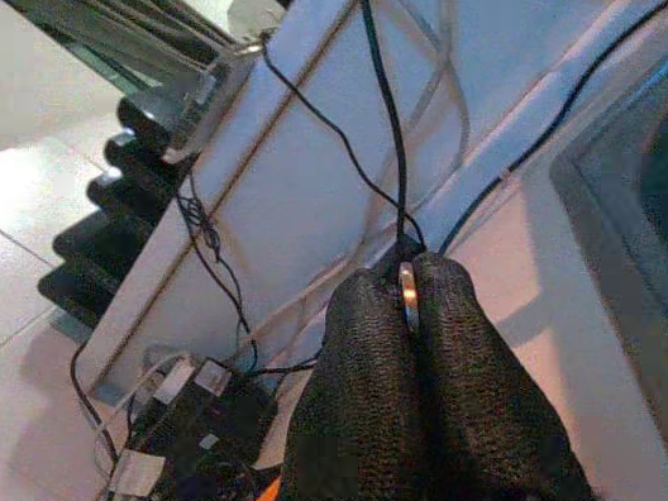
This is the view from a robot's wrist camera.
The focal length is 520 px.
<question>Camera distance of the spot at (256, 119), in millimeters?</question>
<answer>Somewhere near 450 mm.</answer>
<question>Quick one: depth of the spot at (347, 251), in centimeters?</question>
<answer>I'd say 50.1 cm.</answer>
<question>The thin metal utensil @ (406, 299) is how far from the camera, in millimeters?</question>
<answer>Roughly 85 mm.</answer>
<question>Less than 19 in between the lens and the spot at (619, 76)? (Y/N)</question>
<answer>Y</answer>
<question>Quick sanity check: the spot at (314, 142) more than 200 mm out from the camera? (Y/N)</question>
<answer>Y</answer>
